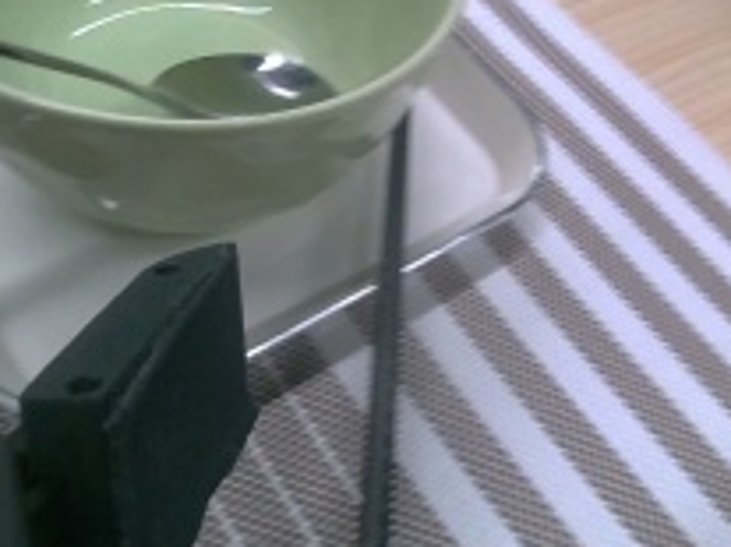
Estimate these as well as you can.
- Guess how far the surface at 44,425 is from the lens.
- I'd estimate 6.9 cm.
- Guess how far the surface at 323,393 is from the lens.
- I'd estimate 18.0 cm.
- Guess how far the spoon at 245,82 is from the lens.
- I'd estimate 19.7 cm.
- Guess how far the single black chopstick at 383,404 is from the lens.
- I'd estimate 17.8 cm.
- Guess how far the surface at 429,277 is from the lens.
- I'd estimate 20.1 cm.
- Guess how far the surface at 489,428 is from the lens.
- I'd estimate 18.0 cm.
